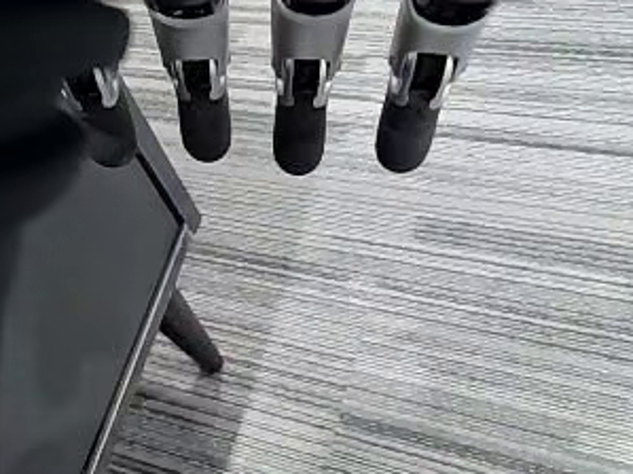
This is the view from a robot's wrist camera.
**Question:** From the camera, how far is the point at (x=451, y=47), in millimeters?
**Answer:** Close to 129 millimeters.

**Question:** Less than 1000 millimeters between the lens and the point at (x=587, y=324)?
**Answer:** Yes

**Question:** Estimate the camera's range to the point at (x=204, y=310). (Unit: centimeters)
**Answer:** The depth is 66.1 centimeters.

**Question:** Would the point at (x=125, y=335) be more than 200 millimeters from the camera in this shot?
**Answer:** Yes

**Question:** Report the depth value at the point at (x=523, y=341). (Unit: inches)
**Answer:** 23.6 inches.

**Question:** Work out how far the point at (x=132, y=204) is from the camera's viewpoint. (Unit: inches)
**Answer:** Roughly 14.5 inches from the viewpoint.

